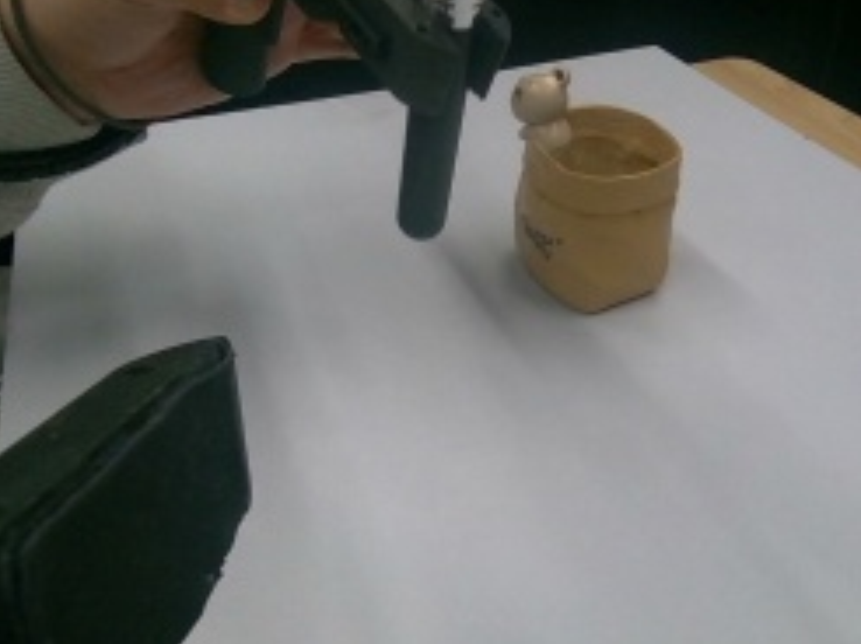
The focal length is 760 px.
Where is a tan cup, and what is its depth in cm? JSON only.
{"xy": [596, 187], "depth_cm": 32.9}
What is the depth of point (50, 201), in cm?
43.8
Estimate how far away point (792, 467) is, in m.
0.30
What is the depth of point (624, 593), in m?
0.26
